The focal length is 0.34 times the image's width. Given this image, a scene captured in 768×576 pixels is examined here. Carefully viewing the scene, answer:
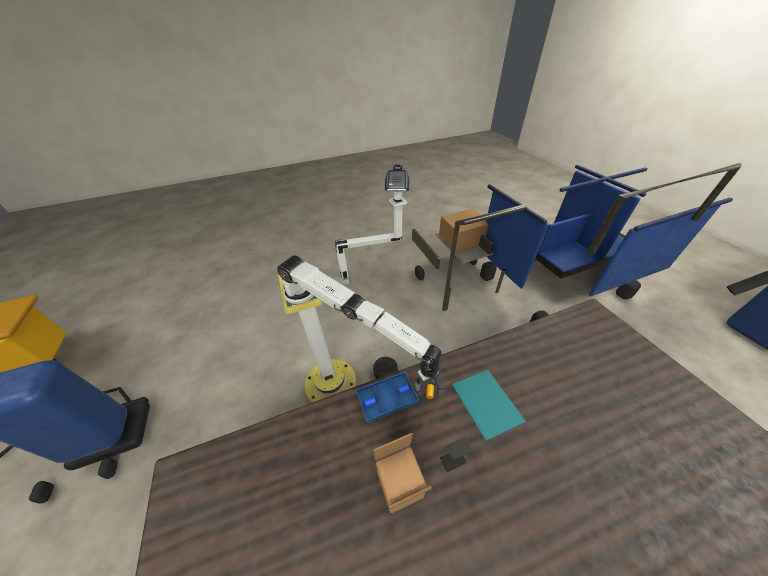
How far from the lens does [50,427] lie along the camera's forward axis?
141.7 cm

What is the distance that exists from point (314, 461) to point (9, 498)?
6.788ft

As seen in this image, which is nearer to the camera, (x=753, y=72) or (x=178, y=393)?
(x=178, y=393)

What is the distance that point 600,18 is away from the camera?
362.8cm

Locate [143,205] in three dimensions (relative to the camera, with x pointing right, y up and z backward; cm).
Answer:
(-354.3, 121.5, -426.4)

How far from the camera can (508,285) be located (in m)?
2.75

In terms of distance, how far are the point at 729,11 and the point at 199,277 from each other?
567.9cm

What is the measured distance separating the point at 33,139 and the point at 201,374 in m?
4.59

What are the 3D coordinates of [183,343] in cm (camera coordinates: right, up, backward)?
(-166.1, -46.0, -239.8)

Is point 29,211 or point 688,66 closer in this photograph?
point 688,66

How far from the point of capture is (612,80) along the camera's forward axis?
3690mm

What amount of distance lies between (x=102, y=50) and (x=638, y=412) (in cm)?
619.3

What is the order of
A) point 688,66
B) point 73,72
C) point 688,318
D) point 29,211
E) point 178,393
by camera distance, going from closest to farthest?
point 178,393 → point 688,318 → point 688,66 → point 73,72 → point 29,211

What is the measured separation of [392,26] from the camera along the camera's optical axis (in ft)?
14.80

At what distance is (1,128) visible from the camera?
3.73 m

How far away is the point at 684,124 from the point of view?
10.408ft

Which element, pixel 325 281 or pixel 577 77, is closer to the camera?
pixel 325 281

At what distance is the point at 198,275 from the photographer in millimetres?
3035

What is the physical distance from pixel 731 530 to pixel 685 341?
6.297 ft

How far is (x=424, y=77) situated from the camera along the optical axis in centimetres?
513.3

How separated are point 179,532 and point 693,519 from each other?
5.141 feet

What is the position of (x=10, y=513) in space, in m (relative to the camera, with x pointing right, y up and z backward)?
(-2.059, -1.243, -1.595)

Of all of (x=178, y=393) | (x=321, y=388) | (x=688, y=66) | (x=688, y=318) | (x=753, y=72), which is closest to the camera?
(x=321, y=388)
